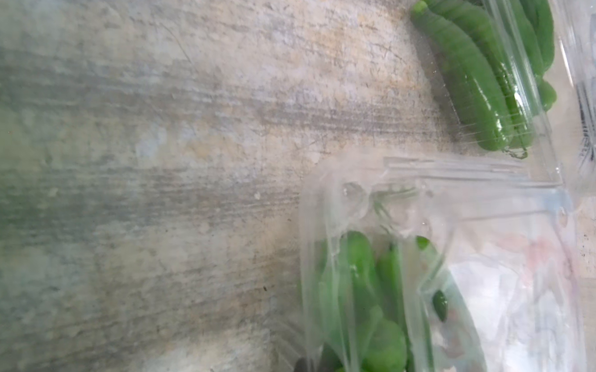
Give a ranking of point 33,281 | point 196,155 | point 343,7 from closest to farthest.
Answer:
1. point 33,281
2. point 196,155
3. point 343,7

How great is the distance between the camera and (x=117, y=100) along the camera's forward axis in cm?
11.2

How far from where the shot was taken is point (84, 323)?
0.331 ft

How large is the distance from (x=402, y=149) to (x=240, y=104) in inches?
3.93

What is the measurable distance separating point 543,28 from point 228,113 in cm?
20.7

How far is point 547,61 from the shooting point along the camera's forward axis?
7.59 inches

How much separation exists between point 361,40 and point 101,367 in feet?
0.594

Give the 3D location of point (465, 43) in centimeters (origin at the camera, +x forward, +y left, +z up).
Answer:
(16.9, -9.4, 7.5)

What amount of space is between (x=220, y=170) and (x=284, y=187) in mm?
29

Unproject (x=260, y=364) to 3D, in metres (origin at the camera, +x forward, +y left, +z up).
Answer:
(0.127, 0.016, -0.073)

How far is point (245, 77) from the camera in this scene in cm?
13.5

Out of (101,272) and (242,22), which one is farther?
(242,22)

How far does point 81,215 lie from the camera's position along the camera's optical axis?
0.340 ft

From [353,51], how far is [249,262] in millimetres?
118

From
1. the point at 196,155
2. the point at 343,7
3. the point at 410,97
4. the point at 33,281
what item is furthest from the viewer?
the point at 410,97

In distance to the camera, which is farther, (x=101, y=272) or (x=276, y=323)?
(x=276, y=323)

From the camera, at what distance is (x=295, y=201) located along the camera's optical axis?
0.142 meters

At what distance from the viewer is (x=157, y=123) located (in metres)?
0.117

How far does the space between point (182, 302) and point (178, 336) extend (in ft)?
0.040

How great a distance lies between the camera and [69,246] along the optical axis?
101 mm

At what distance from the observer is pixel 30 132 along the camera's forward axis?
100mm

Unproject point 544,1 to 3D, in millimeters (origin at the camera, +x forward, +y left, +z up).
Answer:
(192, -160, 111)
